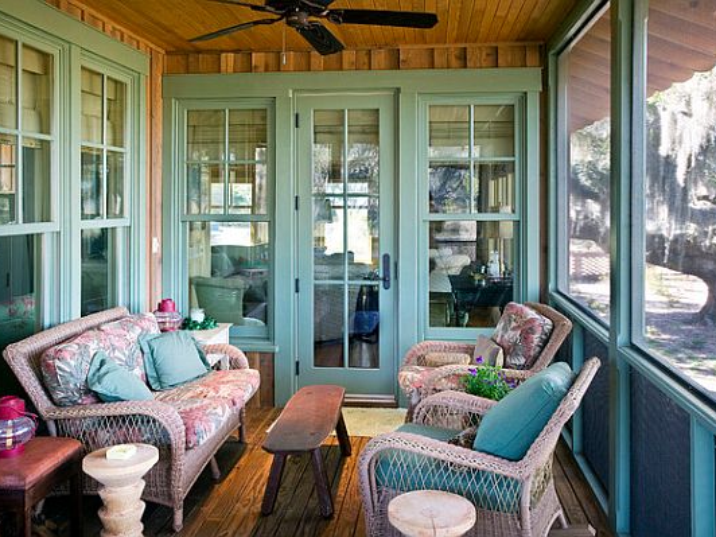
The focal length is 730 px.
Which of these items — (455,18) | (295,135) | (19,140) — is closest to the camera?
(19,140)

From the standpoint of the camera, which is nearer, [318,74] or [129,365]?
[129,365]

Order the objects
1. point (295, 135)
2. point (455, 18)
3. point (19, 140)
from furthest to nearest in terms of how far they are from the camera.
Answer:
point (295, 135)
point (455, 18)
point (19, 140)

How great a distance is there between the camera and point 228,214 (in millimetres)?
5531

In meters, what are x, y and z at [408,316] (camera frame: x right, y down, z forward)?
(0.37, 0.36, 5.38)

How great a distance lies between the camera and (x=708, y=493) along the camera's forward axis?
88.5 inches

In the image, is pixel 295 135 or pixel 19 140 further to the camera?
pixel 295 135

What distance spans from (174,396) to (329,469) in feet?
3.10

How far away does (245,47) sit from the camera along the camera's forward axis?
5.35 metres

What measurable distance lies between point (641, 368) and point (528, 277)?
94.1 inches

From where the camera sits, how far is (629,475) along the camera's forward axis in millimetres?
3192

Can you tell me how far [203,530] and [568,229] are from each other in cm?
306

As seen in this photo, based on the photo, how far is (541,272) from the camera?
5.31m

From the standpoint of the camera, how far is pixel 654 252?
9.65 ft

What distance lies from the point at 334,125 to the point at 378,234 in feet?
2.91

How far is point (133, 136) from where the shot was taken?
199 inches

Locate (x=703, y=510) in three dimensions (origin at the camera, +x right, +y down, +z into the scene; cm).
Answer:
(107, 75, 225)

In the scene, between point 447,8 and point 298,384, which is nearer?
point 447,8

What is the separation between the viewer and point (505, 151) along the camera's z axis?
533 cm

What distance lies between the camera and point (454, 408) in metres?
3.32

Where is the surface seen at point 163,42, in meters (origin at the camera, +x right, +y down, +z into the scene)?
(-1.39, -1.62, 5.21)

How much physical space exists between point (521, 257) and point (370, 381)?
146 centimetres

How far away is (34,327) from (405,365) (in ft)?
7.12
